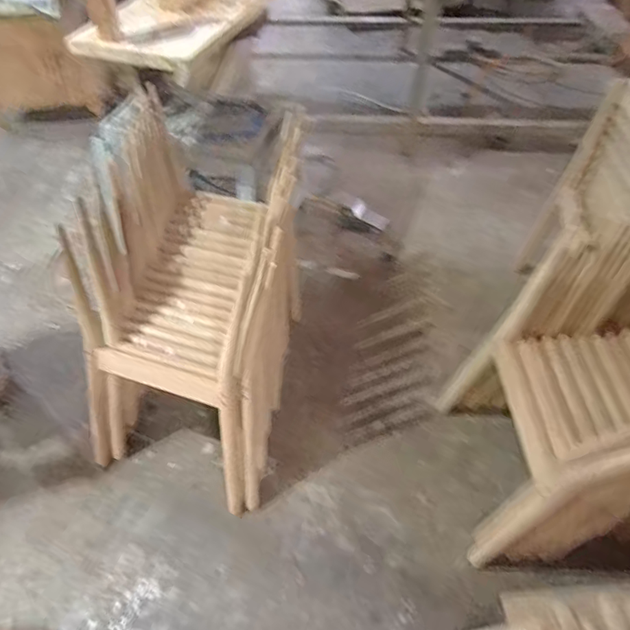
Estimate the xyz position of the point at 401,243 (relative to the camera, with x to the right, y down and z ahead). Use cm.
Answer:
(32.9, -26.9, 190.5)

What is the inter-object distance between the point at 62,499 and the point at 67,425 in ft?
0.74

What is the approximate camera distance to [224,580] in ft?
3.95

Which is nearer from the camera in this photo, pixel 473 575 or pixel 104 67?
pixel 473 575

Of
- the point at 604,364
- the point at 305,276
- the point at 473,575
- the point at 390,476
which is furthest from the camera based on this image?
the point at 305,276

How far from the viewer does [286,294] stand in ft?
4.96

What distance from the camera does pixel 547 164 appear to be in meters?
2.07

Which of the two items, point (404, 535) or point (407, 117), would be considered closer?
point (404, 535)

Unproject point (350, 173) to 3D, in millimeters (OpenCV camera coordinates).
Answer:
(144, -576, 2052)

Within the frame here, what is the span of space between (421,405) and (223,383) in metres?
0.66

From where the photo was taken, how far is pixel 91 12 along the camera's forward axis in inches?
42.00

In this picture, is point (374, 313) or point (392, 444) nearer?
point (392, 444)

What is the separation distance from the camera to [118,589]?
119.2 centimetres

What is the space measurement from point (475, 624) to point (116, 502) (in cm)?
92.2

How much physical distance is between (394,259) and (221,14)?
989mm

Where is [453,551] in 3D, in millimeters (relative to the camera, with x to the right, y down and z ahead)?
(337, 572, 1217)

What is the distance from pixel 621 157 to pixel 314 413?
3.495 ft

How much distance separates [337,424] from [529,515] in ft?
1.93

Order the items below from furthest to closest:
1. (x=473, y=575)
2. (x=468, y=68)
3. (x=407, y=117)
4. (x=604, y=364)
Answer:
(x=468, y=68), (x=407, y=117), (x=473, y=575), (x=604, y=364)

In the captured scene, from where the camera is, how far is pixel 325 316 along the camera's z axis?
5.559 ft

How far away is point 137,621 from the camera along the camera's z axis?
1.15 metres

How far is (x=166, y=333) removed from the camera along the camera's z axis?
1.23 metres

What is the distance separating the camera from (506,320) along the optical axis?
1.15 meters
